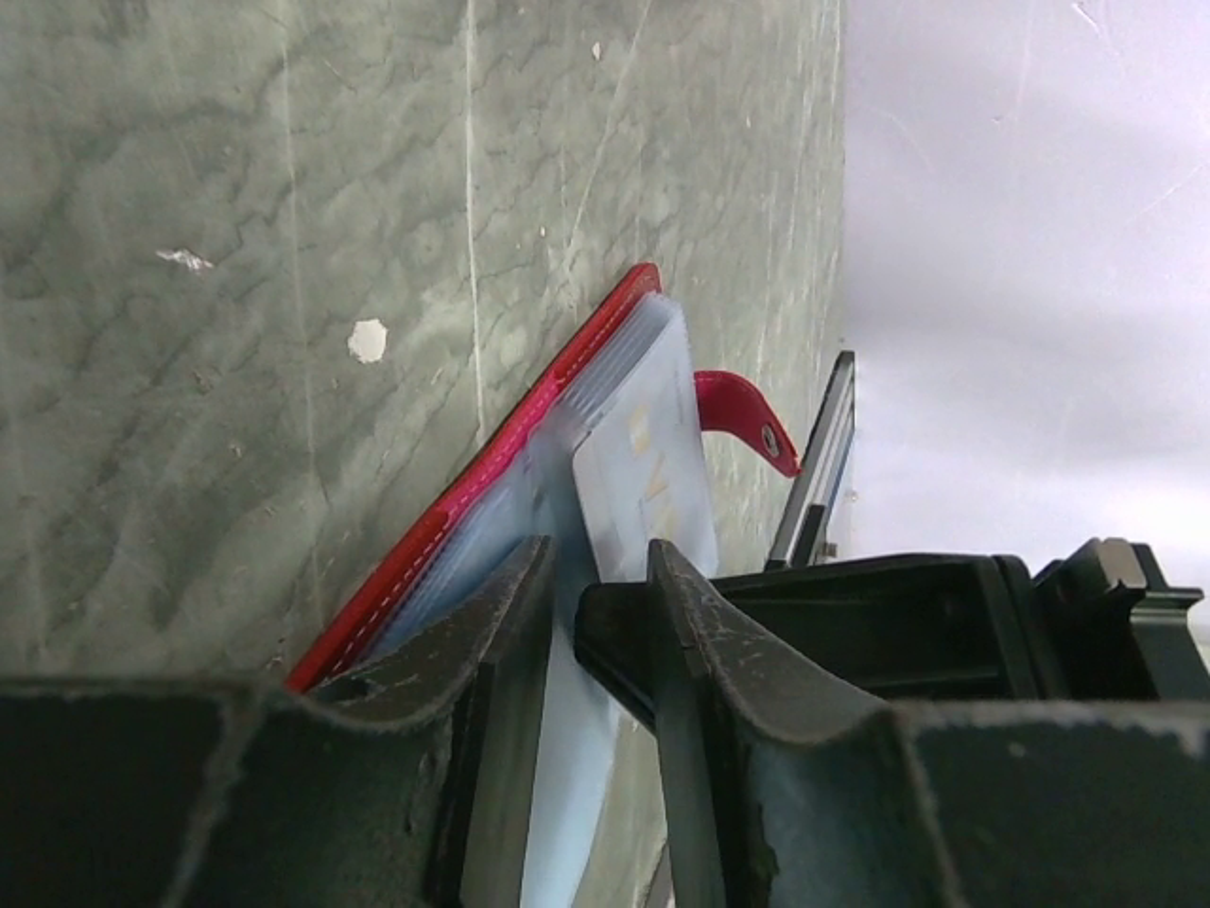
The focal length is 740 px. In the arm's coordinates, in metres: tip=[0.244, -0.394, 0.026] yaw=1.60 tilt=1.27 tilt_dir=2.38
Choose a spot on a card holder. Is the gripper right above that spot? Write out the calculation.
Card holder: at (494, 488)
Spot straight below the gripper: (563, 546)
Gap right in the image ≈ -0.022 m
Gap up in the image ≈ 0.016 m
Image right, in the arm's axes = (cos(yaw), sin(yaw)) = (cos(1.60), sin(1.60)) = (-0.029, 1.000)
Image up, in the arm's axes = (-sin(yaw), cos(yaw)) = (-1.000, -0.029)
Move = gap right × image right + gap up × image up = -0.022 × (-0.029, 1.000) + 0.016 × (-1.000, -0.029) = (-0.015, -0.022) m
Target = tip + move = (0.244, -0.394) + (-0.015, -0.022) = (0.229, -0.416) m
Distance to move = √((-0.015)² + (-0.022)²) = 0.027 m
Lined up (within 0.02 m)? 0.027 ≥ 0.02, so no
